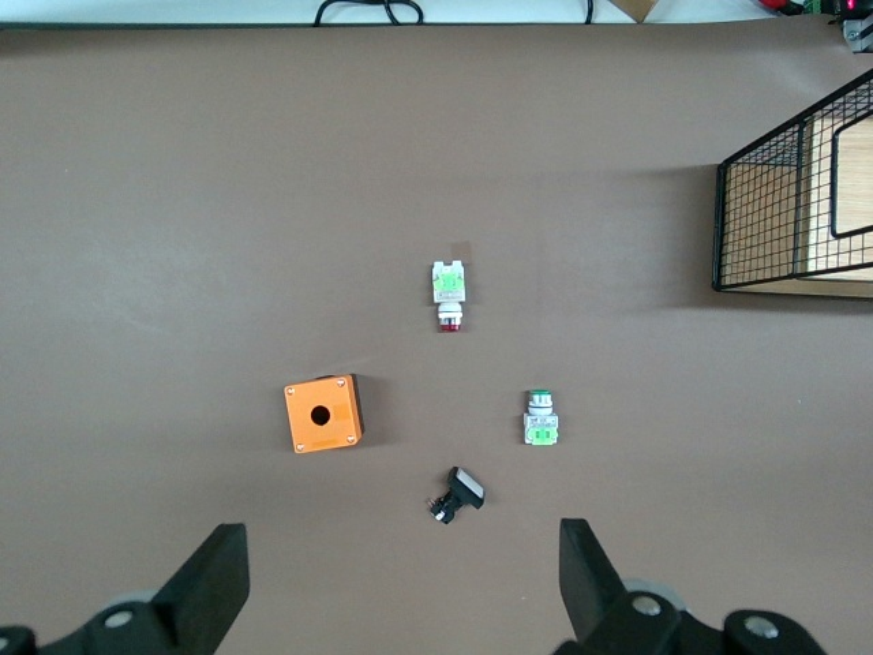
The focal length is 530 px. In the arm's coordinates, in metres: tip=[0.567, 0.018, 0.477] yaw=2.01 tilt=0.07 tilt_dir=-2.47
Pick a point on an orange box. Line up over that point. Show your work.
Orange box: at (325, 419)
Spot straight below the gripper: (440, 377)
Gap right in the image ≈ -0.129 m
Gap up in the image ≈ -0.039 m
Image right, in the arm's axes = (cos(yaw), sin(yaw)) = (cos(2.01), sin(2.01)) = (-0.425, 0.905)
Image up, in the arm's axes = (-sin(yaw), cos(yaw)) = (-0.905, -0.425)
Move = gap right × image right + gap up × image up = -0.129 × (-0.425, 0.905) + (-0.039) × (-0.905, -0.425) = (0.090, -0.100) m
New position = tip + move = (0.567, 0.018) + (0.090, -0.100) = (0.657, -0.082) m
Length of the move = √(0.090² + (-0.100)²) = 0.135 m
Lined up to begin with (within 0.02 m)? 0.135 ≥ 0.02, so no
